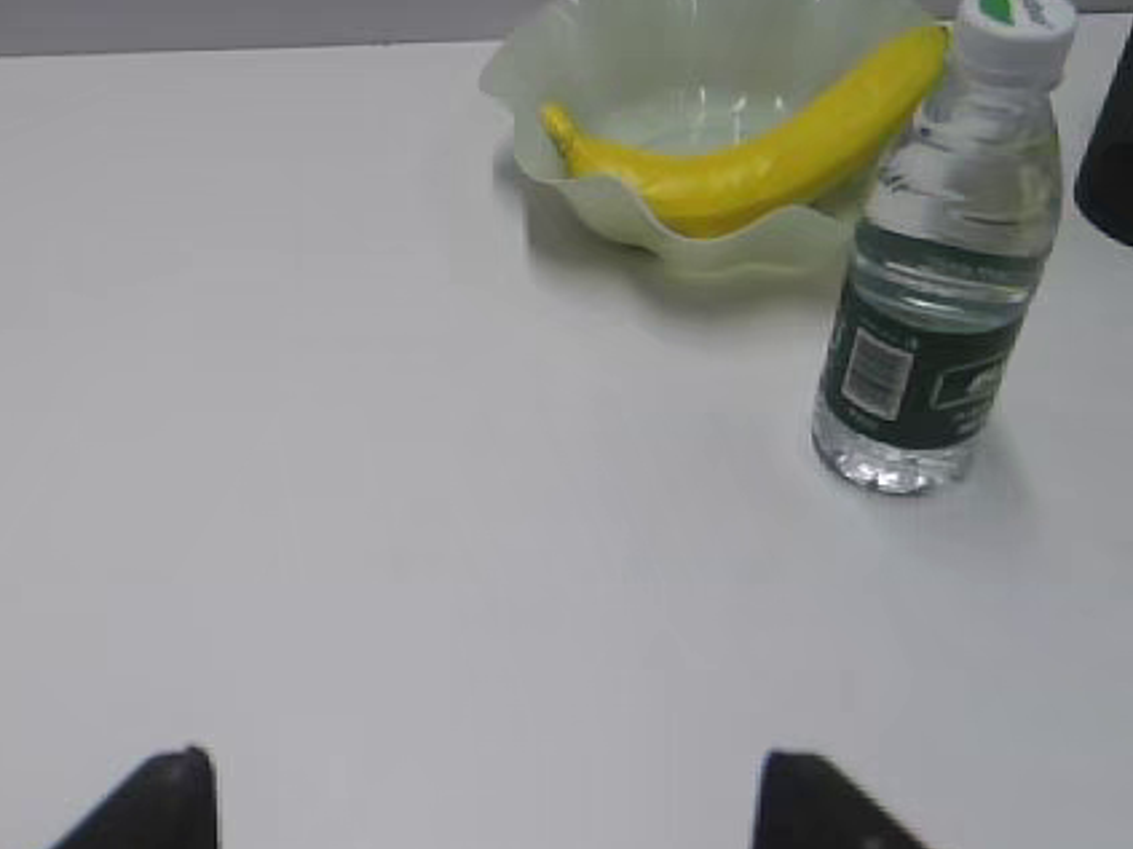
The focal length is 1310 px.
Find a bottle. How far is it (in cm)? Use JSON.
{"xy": [965, 199], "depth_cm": 39.0}
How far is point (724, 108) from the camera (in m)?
0.65
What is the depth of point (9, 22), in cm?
69.2
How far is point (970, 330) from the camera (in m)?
0.41
